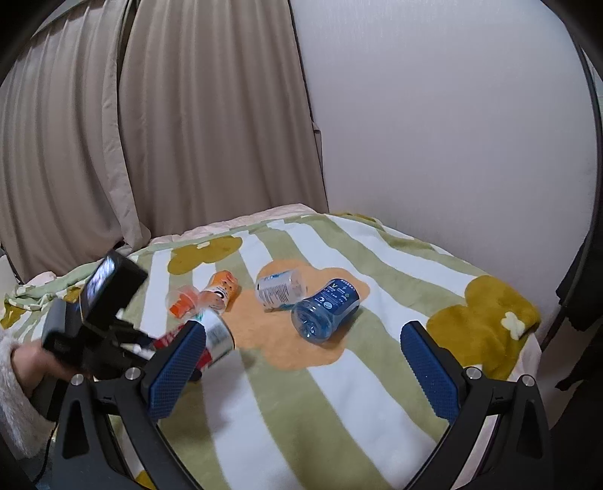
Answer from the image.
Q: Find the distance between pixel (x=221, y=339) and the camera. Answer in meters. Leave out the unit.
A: 0.229
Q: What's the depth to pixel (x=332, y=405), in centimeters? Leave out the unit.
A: 21.0
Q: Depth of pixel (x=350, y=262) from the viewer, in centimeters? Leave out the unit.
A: 47.7
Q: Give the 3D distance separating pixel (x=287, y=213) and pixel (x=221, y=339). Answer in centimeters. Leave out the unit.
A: 86.3
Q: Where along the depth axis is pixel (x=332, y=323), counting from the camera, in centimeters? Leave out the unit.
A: 28.4
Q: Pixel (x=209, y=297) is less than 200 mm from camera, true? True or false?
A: False.
